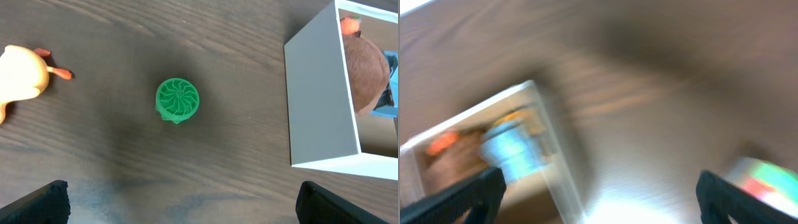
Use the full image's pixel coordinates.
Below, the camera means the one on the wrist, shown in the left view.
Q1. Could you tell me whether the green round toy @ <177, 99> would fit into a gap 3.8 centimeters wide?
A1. no

